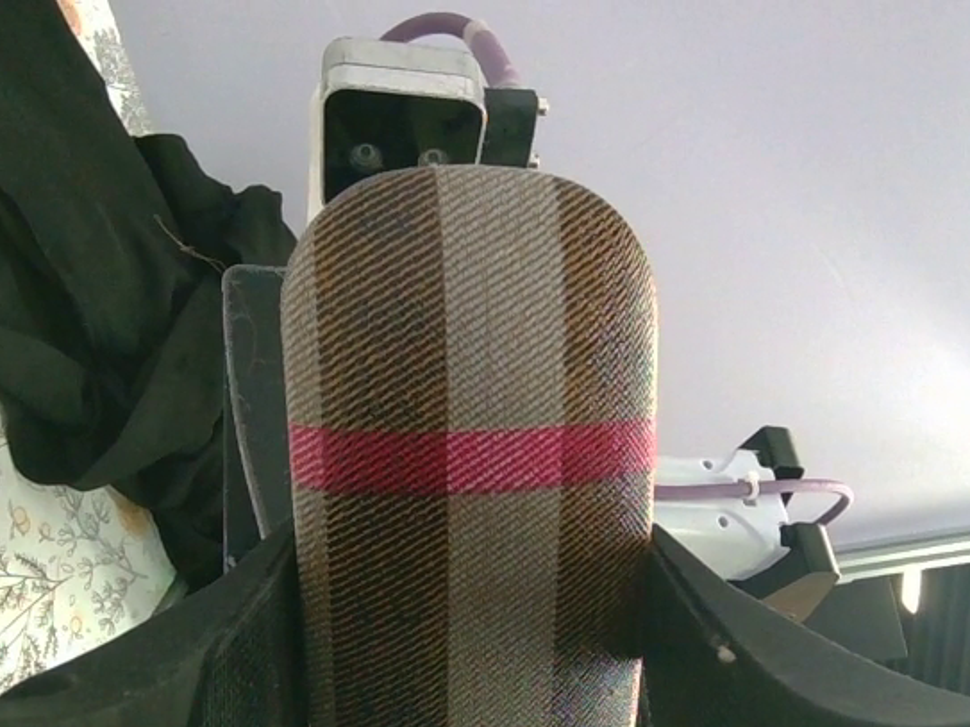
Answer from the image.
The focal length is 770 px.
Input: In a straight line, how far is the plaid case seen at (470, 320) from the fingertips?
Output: Around 53 mm, I'd say.
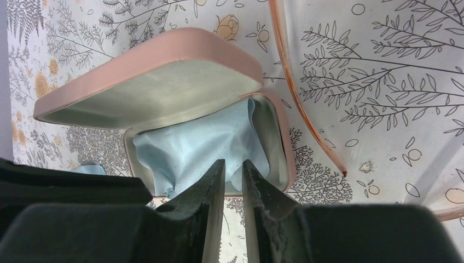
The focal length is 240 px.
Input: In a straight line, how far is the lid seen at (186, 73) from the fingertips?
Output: Around 61 mm, I'd say.
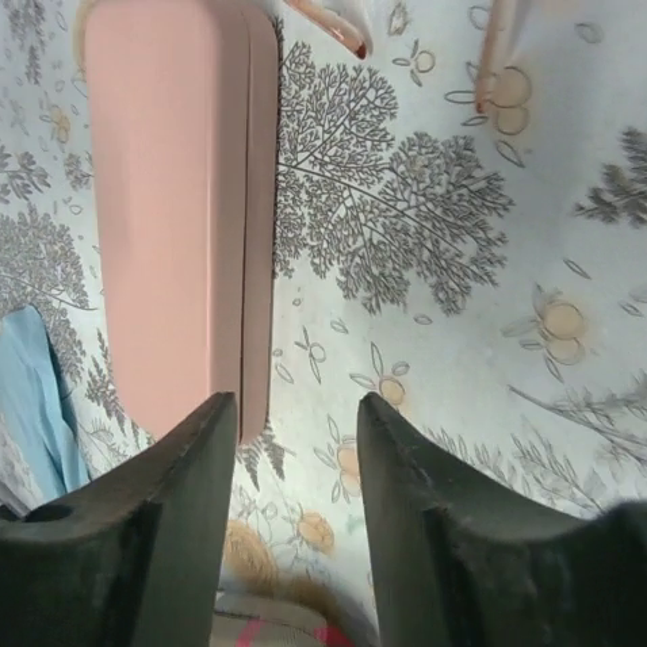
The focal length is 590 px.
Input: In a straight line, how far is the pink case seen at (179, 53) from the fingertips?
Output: Around 110 mm, I'd say.
